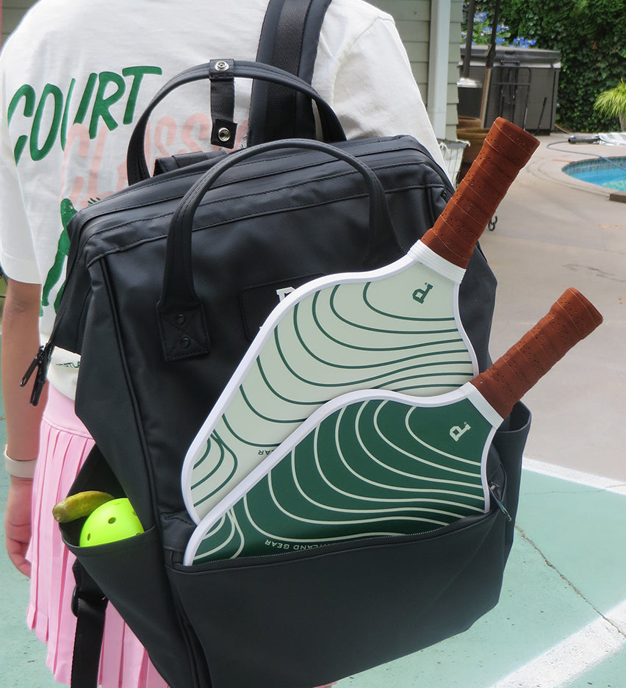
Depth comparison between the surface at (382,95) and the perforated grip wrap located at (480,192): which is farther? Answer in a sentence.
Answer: Checking the surface at (382,95) against the perforated grip wrap located at (480,192), the farther from the camera turns out to be the surface at (382,95).
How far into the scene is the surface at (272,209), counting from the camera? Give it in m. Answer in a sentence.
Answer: Judging by eye, the surface at (272,209) is 1.019 m from the camera.
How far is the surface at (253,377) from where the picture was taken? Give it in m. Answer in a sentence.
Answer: In camera coordinates, the surface at (253,377) has a depth of 0.948 m.
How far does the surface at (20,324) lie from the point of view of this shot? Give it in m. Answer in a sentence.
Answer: The surface at (20,324) has a depth from the camera of 1.311 m.
